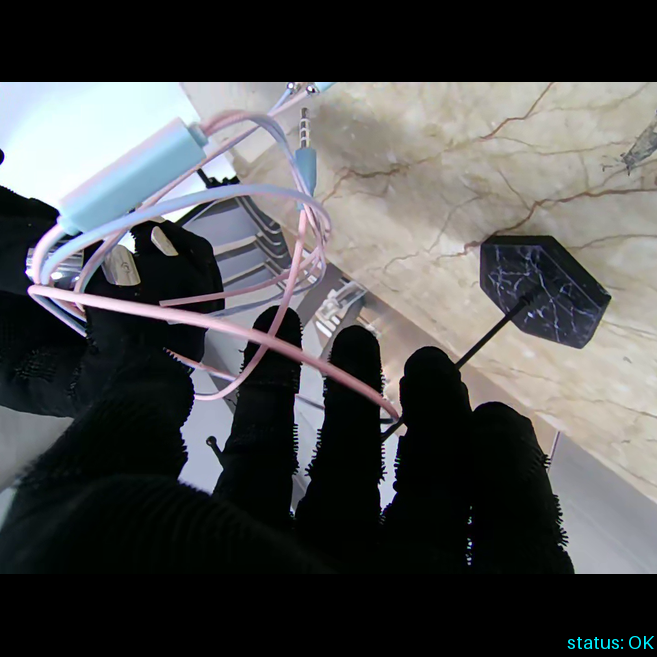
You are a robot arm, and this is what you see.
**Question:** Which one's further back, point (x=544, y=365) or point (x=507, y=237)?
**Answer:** point (x=544, y=365)

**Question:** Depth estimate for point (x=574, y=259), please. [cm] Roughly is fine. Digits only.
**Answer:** 22

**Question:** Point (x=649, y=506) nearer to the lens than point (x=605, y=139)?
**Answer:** nope

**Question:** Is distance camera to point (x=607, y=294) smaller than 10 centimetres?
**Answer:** nope

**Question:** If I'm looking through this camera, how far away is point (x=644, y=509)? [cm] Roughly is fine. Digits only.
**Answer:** 36

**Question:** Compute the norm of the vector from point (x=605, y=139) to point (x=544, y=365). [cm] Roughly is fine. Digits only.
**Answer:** 22

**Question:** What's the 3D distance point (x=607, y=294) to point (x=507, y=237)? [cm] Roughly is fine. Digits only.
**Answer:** 7

